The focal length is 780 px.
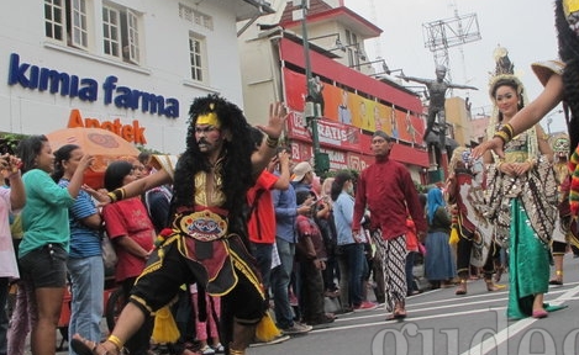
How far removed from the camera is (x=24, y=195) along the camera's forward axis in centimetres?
542

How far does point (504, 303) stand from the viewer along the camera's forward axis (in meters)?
7.74

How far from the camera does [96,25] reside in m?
16.8

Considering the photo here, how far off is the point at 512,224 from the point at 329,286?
16.7ft

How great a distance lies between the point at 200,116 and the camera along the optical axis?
562cm

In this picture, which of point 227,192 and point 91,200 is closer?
point 227,192

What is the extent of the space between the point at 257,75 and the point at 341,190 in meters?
16.5

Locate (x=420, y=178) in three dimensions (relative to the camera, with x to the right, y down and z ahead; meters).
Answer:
(6.88, 0.03, 40.70)

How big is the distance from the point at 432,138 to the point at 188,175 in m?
34.3

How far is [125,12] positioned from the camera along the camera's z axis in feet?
58.8

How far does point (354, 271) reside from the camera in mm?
10517

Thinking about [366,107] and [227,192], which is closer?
[227,192]

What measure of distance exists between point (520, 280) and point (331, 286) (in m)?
5.32

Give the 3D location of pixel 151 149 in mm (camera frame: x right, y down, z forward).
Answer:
(-3065, -618, 17530)

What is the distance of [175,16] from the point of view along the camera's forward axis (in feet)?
64.0

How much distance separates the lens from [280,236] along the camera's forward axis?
27.2 feet

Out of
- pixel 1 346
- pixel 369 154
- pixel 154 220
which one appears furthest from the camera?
pixel 369 154

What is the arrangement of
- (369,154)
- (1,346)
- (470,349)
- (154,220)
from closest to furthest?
(470,349) → (1,346) → (154,220) → (369,154)

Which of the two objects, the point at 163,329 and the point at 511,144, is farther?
the point at 511,144

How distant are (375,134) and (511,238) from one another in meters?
2.30

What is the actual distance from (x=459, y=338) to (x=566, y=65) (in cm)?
205

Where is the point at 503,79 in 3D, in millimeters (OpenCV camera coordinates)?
(1905, -876, 6859)

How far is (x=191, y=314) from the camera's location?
7271mm
